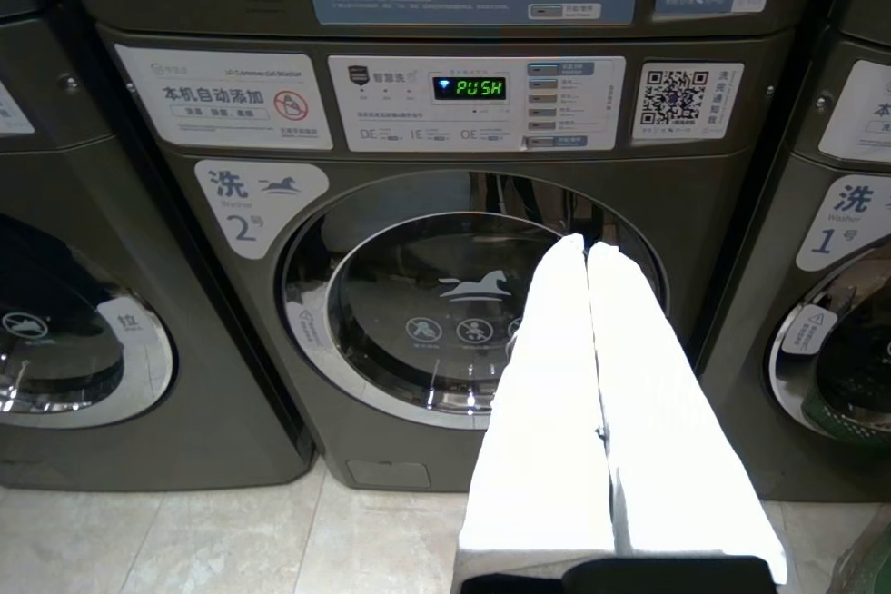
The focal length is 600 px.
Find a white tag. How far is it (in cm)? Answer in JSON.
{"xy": [225, 97], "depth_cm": 57.8}
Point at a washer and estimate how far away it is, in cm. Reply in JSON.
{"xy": [108, 395], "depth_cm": 95.7}
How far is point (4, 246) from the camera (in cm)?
73.7
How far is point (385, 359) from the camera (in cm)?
93.3
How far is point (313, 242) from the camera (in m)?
0.732
